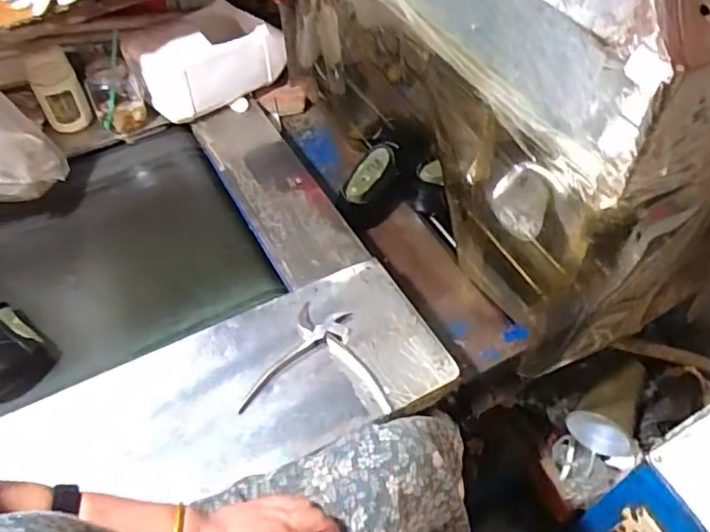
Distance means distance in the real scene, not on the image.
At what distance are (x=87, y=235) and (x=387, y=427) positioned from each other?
1.969 feet

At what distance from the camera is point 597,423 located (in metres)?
1.09

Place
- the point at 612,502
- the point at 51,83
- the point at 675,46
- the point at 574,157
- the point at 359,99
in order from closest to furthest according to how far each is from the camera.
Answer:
the point at 675,46 → the point at 574,157 → the point at 612,502 → the point at 51,83 → the point at 359,99

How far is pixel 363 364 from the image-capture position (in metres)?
0.78

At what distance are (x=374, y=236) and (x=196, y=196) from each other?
1.039ft

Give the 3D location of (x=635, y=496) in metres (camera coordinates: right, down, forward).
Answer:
(0.409, 0.336, 0.880)

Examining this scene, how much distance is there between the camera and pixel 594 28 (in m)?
0.50

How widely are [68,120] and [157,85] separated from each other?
6.92 inches

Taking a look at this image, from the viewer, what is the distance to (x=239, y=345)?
0.78m

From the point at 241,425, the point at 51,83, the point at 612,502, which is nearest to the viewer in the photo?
the point at 241,425

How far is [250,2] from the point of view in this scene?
1204 millimetres

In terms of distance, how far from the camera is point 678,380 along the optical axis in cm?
112.6

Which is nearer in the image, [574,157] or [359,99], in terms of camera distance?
[574,157]

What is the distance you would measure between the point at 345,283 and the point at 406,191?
0.861 feet

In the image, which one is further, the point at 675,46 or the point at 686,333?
the point at 686,333

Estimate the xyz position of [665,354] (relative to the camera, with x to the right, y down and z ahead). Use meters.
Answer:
(0.563, 0.160, 1.095)

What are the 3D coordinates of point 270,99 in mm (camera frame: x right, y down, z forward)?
(-165, -326, 1182)

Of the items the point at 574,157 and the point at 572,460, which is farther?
the point at 572,460

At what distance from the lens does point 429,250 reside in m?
1.00

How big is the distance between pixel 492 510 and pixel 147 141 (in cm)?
99.2

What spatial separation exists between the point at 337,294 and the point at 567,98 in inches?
15.80

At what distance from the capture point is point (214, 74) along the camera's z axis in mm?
1078

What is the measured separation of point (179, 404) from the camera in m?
0.72
